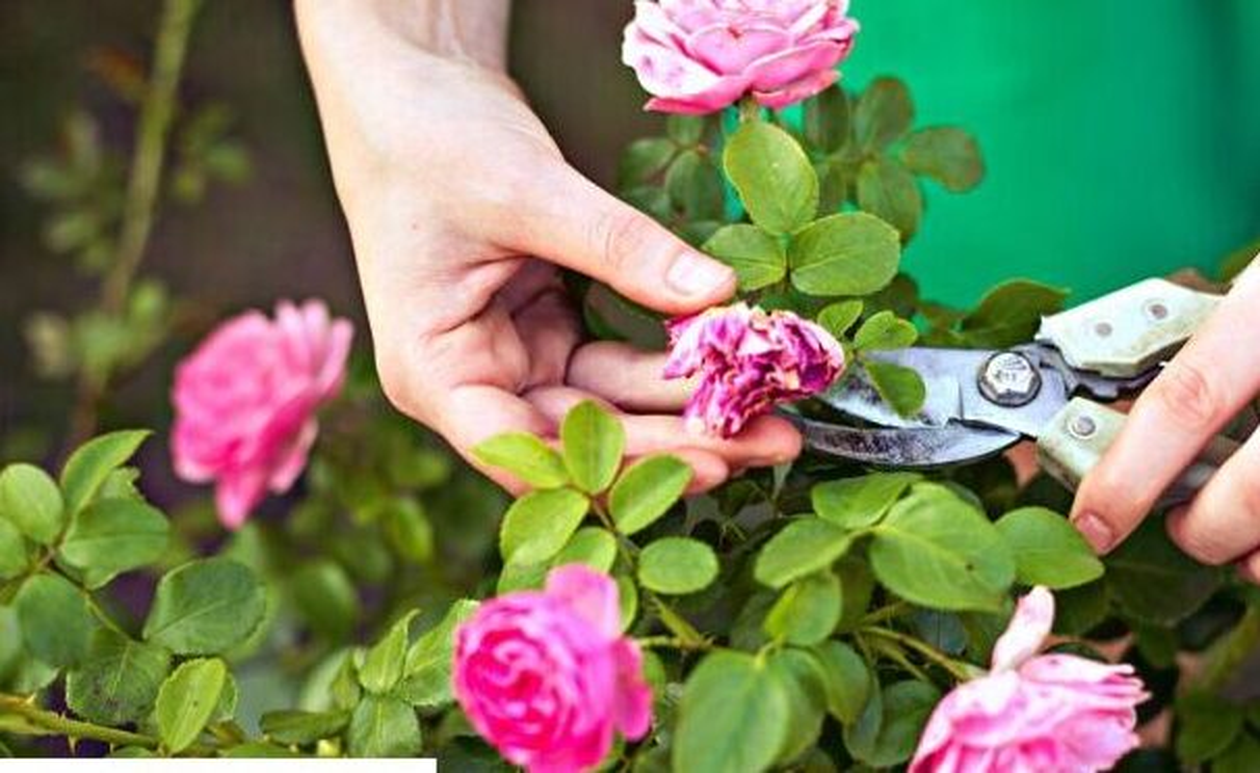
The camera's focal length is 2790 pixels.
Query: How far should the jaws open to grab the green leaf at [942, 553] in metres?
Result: Around 0.034m.
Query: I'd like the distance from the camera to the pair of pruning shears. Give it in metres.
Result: Around 0.778m.
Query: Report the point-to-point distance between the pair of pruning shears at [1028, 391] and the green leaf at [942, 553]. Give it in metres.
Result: Around 0.122m.
